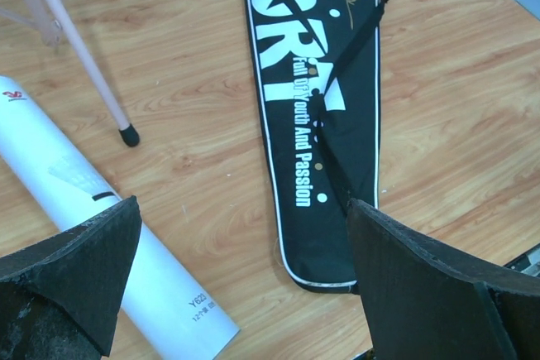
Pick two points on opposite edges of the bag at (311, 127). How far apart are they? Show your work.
Physical size: about 14.8 cm
Edges: (261, 127), (379, 127)
Size in the image = 379 - 261 = 118 px
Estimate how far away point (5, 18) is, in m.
0.536
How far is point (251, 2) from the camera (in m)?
0.568
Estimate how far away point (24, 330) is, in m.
0.070
